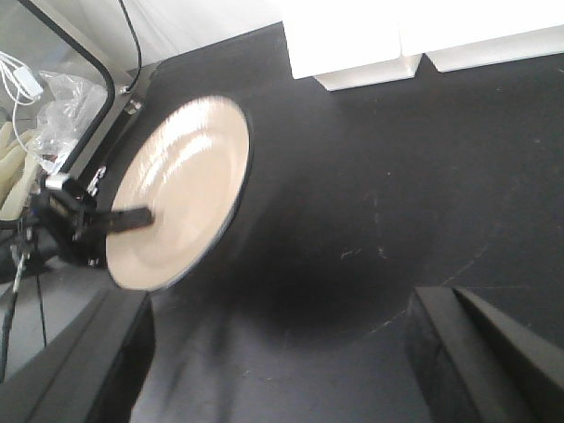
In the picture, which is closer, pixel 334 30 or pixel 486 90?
pixel 486 90

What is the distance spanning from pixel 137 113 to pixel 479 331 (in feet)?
3.27

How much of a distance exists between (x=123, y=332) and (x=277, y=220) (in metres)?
0.44

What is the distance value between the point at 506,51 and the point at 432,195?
0.513 feet

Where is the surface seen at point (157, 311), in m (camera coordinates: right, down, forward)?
(-0.152, 0.123, 0.569)

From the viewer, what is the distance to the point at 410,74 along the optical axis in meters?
0.53

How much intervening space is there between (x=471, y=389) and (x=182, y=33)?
1.05m

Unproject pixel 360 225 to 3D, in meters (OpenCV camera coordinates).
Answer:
(0.079, 0.014, 0.461)

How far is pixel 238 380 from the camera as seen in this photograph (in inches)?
17.46

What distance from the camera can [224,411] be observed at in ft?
1.42

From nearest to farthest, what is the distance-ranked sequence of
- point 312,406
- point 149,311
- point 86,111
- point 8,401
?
point 8,401 → point 149,311 → point 312,406 → point 86,111

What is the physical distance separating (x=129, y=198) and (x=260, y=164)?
18.3 centimetres

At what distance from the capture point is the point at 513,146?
0.41 m

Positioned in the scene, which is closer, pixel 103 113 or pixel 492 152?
pixel 492 152

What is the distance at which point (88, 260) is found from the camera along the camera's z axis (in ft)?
1.61

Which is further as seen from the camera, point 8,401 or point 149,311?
point 149,311

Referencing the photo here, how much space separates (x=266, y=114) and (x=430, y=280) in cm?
39.5

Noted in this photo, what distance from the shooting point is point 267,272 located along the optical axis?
19.71 inches

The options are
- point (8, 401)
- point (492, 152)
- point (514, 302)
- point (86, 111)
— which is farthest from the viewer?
point (86, 111)

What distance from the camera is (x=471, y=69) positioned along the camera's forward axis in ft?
1.61

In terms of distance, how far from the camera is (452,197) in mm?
416

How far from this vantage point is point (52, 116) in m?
0.90

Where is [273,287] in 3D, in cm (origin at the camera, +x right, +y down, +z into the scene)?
(-0.9, 8.0, 48.3)
